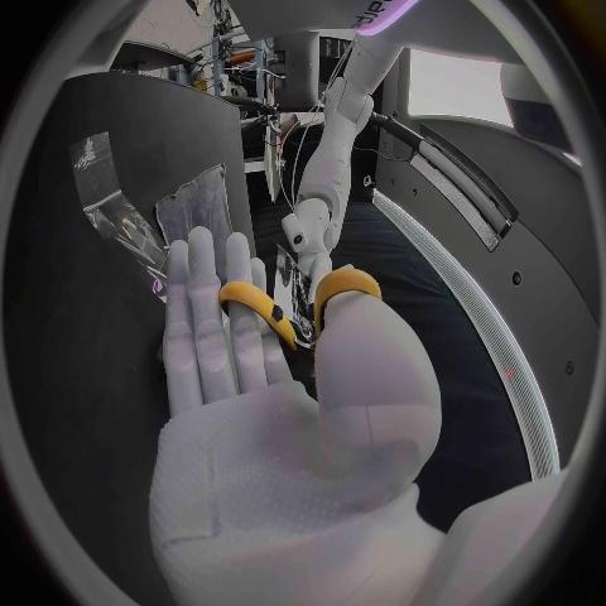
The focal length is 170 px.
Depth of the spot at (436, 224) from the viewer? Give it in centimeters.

131.8 centimeters

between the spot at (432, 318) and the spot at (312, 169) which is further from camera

the spot at (432, 318)

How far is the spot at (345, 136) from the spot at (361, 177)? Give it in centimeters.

256.8 centimeters

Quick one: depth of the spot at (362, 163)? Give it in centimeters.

222.5 centimeters

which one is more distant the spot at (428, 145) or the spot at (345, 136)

the spot at (428, 145)

